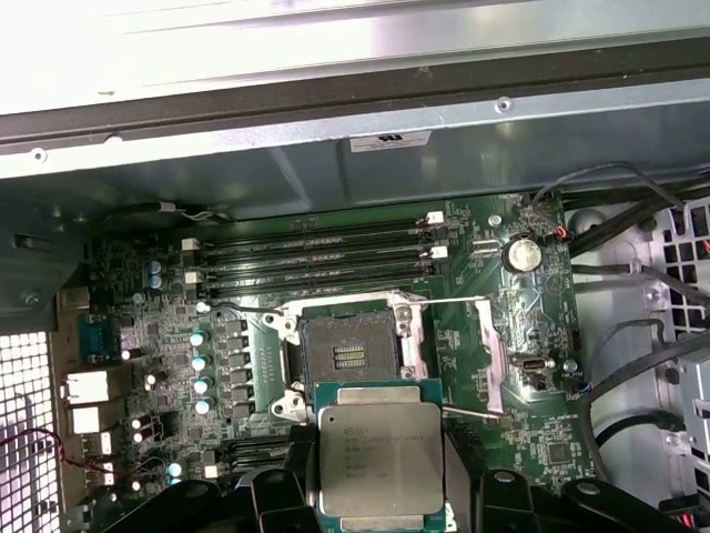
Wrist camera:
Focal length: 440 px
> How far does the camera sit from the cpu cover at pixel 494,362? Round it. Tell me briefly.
Close to 11 in.
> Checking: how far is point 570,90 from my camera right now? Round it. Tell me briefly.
That's 5 in.
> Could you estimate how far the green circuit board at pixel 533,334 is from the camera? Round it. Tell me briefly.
11 in.
